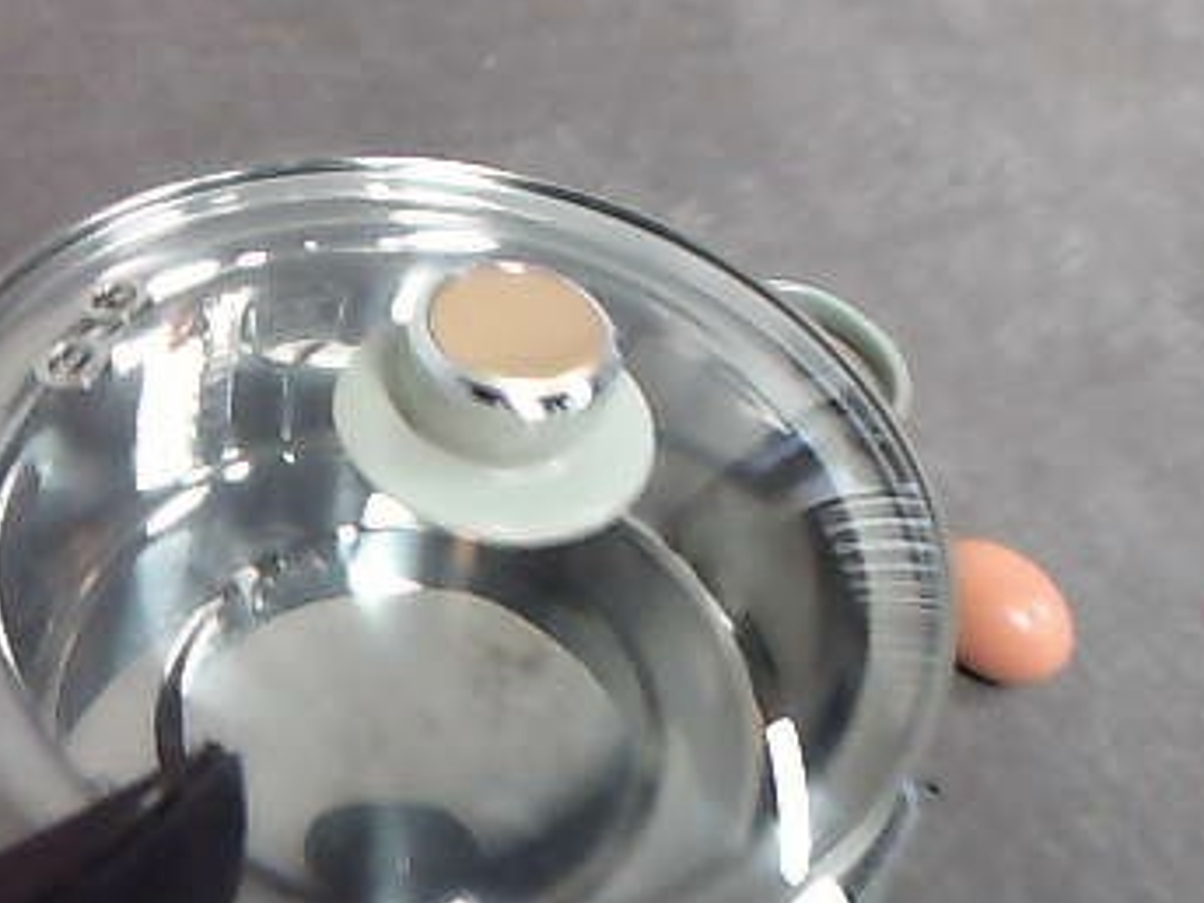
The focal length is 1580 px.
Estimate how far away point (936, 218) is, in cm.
73.3
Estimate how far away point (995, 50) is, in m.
0.853
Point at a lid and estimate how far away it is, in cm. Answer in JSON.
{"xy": [421, 484], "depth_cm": 33.0}
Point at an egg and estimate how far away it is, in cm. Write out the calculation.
Pixel: (1013, 614)
Edges: (1013, 551), (1013, 684)
Apparent span = 684 - 551 = 133 px
Real span: about 4.6 cm
Distance from the camera = focal length * real span / apparent span = 1580 * 4.6 / 133 = 54.6 cm
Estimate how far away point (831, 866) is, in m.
0.347
